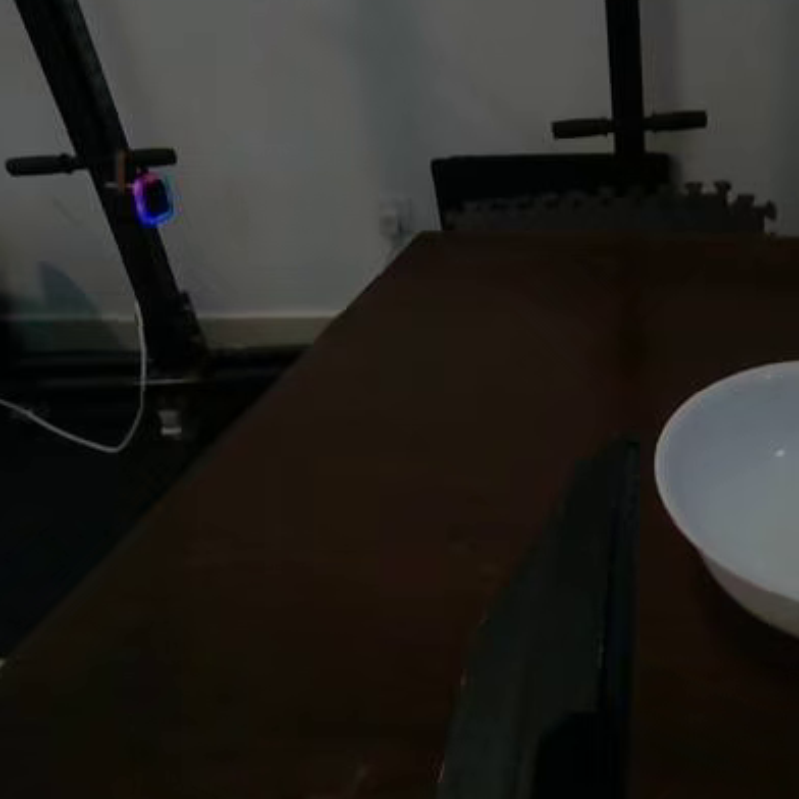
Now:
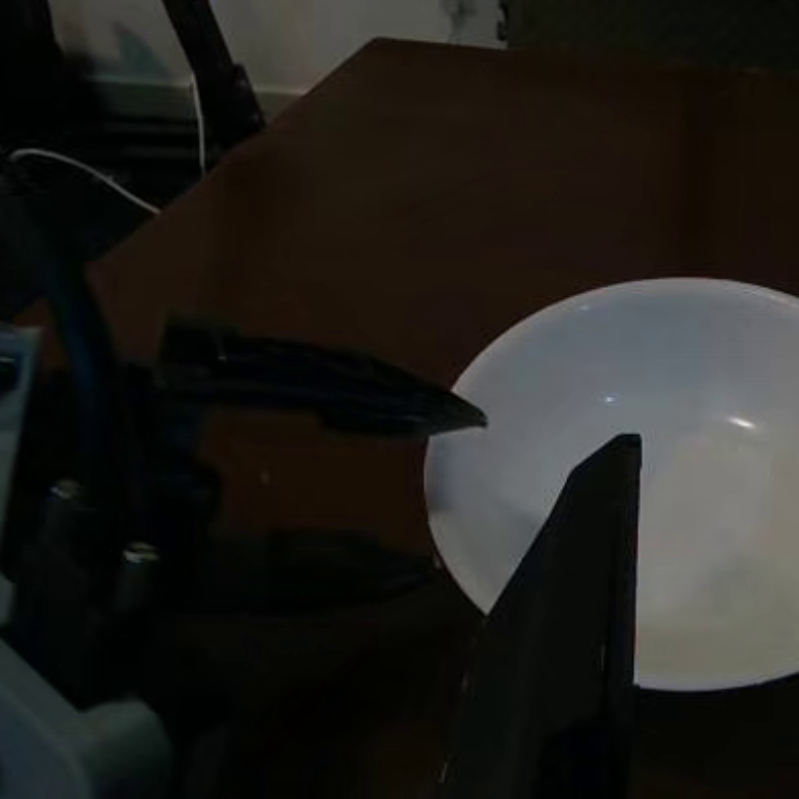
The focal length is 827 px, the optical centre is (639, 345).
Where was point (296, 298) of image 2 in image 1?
[439, 423]
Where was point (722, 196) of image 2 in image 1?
[770, 322]
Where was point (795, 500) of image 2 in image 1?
out of view
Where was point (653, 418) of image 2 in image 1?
out of view
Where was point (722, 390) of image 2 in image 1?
out of view
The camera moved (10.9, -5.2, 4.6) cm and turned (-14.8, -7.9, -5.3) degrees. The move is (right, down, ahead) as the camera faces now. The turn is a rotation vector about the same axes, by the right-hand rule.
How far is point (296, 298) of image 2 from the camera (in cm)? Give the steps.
In image 1: (439, 423)
Lens distortion: small
Without the rotation = (439, 423) rotated by (14.8, 7.9, 5.3) degrees = (559, 195)
Disparity in x = 559 − 296 = 263 px
Pixels from centre = 559 − 639 = -80 px
Depth = (focal length × move right − pixels from centre × move ahead) / disparity = (827 × 10.9 − (-80) × 4.6) / 263 = (9014.3 − (-368)) / 263 = 9382.3 / 263 = 35.7 cm
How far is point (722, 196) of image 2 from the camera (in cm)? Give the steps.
In image 1: (770, 322)
Lens distortion: small
Without the rotation = (770, 322) rotated by (14.8, 7.9, 5.3) degrees = (911, 116)
Disparity in x = 911 − 722 = 189 px
Pixels from centre = 911 − 639 = 272 px
Depth = (focal length × move right − pixels from centre × move ahead) / disparity = (827 × 10.9 − 272 × 4.6) / 189 = (9014.3 − 1251.2) / 189 = 7763.1 / 189 = 41.1 cm
